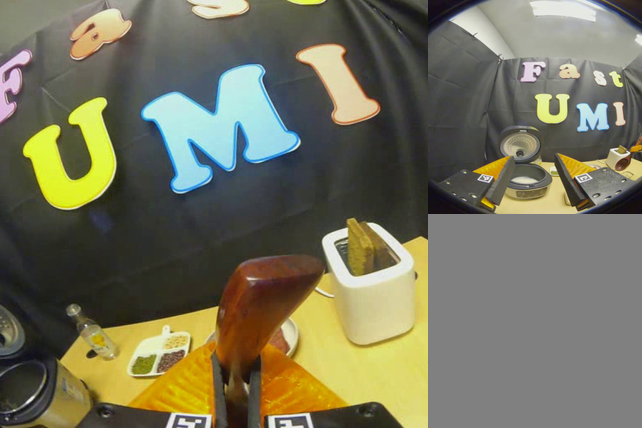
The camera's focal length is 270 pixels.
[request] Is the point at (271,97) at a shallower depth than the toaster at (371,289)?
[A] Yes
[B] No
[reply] [B] No
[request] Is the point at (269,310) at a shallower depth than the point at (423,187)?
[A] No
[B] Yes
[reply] [B] Yes
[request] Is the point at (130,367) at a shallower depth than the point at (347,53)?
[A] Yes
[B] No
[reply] [A] Yes
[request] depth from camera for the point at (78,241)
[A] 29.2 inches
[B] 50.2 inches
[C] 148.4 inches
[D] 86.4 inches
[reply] [A] 29.2 inches
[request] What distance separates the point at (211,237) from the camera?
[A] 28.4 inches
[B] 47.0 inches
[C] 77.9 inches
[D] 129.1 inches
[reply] [A] 28.4 inches
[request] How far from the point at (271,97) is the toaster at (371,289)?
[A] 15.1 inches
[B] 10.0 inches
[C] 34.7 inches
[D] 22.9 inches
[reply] [D] 22.9 inches
